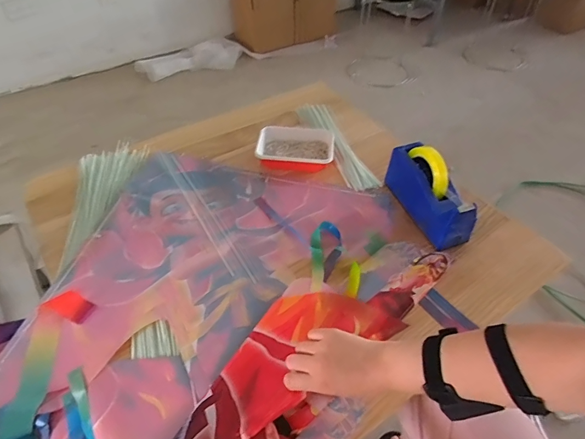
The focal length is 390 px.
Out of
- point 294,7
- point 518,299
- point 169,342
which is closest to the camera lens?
point 169,342

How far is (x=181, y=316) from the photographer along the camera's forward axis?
602mm

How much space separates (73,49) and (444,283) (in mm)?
2512

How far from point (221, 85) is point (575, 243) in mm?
1921

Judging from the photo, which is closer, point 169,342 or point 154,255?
point 169,342

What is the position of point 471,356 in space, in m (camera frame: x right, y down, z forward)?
(0.182, 0.140, 0.391)

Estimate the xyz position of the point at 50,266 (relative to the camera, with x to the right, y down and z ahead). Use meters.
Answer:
(-0.435, 0.085, 0.706)

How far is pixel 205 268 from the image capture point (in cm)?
65.7

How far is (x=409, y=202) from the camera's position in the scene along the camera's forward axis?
0.74 m

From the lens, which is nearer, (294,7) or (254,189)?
(254,189)

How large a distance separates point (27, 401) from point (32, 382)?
0.079 ft

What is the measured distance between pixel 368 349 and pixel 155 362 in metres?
0.31

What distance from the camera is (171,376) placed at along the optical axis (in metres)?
0.55

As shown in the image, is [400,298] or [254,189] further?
[254,189]

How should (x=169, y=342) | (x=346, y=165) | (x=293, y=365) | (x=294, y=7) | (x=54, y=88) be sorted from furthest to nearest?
(x=294, y=7) → (x=54, y=88) → (x=346, y=165) → (x=169, y=342) → (x=293, y=365)

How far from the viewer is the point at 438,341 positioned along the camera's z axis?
42.5 cm

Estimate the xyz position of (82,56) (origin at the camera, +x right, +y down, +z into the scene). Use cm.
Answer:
(-124.9, -97.1, 233.6)

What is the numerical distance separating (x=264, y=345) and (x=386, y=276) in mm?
247

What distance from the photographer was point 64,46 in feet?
7.55

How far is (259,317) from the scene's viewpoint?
1.961 ft

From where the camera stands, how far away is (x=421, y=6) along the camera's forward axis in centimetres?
227.4

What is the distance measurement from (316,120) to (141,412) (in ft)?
2.39

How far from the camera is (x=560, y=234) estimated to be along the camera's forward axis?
1.33 m
